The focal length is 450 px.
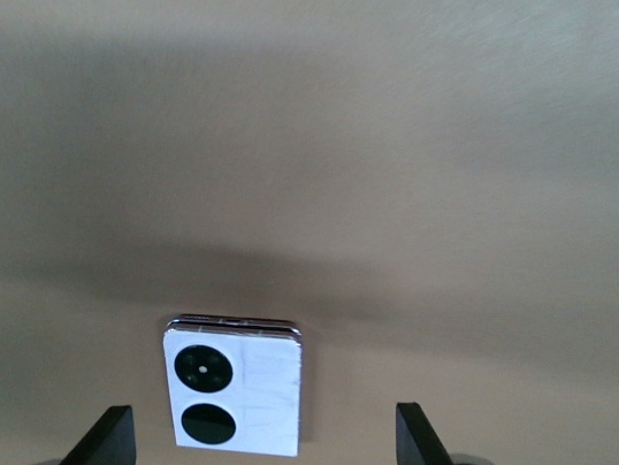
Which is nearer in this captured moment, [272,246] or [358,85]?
[358,85]

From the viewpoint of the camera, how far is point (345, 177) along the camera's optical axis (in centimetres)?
20.5

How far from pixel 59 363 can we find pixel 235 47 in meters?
0.209

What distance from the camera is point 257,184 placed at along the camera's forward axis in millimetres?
209

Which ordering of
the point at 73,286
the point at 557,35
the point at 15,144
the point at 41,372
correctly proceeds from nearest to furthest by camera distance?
the point at 557,35
the point at 15,144
the point at 73,286
the point at 41,372

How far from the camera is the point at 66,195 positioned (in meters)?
0.219

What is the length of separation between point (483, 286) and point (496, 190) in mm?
49

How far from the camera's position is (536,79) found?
18.5cm

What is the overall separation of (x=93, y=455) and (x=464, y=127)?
7.10 inches

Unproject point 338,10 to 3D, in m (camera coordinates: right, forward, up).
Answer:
(0.012, 0.180, 0.088)

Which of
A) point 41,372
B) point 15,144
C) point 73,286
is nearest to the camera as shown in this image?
point 15,144

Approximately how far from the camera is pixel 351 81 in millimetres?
190

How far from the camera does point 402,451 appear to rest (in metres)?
0.140

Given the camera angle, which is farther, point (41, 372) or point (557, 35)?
point (41, 372)

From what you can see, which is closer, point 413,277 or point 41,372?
point 413,277

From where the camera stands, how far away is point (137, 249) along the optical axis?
0.227 meters

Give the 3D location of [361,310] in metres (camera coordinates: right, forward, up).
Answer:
(0.027, 0.230, -0.040)

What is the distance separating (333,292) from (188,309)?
0.079 metres

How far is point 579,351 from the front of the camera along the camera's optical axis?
0.754 ft

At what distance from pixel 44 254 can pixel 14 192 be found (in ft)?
0.116

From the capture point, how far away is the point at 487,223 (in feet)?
0.683

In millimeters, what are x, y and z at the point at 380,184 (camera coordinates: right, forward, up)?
(32, 205, 22)

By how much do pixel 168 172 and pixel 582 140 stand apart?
0.602 ft
